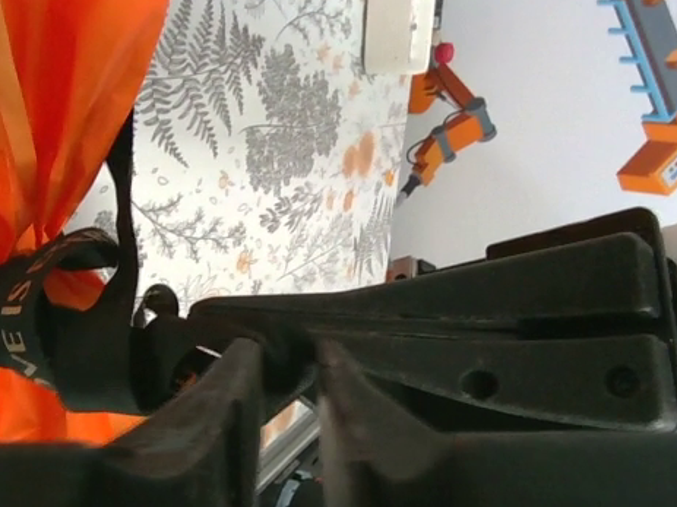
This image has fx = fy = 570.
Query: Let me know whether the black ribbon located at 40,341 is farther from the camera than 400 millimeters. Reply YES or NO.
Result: NO
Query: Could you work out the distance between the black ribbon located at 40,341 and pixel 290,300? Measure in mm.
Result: Approximately 81 millimeters
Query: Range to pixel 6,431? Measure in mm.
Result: Approximately 204 millimeters
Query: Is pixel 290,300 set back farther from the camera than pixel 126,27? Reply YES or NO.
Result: NO
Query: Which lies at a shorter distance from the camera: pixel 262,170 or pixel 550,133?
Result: Pixel 262,170
